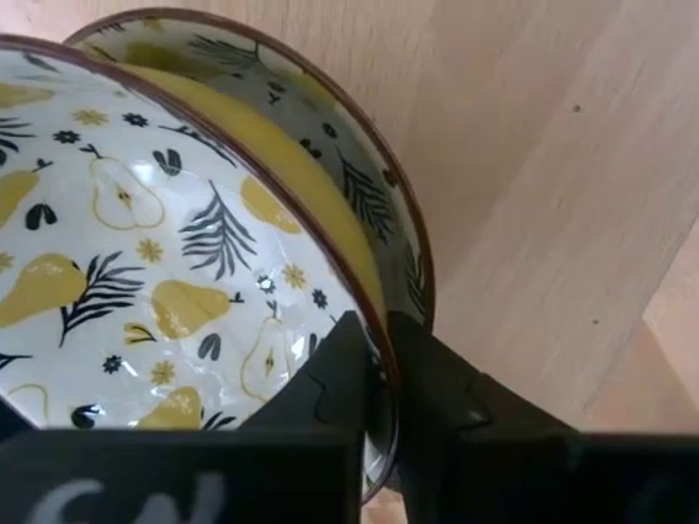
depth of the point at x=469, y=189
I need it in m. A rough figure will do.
about 0.16 metres
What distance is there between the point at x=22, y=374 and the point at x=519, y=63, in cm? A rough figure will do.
about 18 centimetres
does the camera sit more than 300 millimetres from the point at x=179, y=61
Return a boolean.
false
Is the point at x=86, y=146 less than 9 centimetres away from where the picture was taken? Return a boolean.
false
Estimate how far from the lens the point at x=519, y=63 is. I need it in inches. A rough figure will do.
about 6 inches
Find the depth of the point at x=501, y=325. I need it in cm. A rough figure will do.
about 17 centimetres
